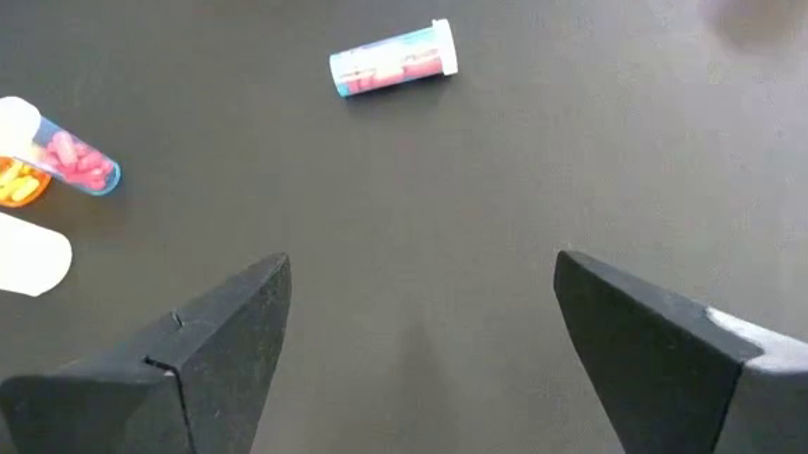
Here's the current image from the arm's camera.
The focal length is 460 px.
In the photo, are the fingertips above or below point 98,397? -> In the photo, the fingertips are above point 98,397.
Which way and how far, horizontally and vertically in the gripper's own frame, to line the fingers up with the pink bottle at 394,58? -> Go 9 millimetres left and 42 millimetres up.
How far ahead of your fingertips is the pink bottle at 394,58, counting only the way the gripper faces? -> Around 145 millimetres to go.
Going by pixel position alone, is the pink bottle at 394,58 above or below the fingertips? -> In the photo, the pink bottle at 394,58 is above the fingertips.
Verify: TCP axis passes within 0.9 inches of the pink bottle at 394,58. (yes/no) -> no
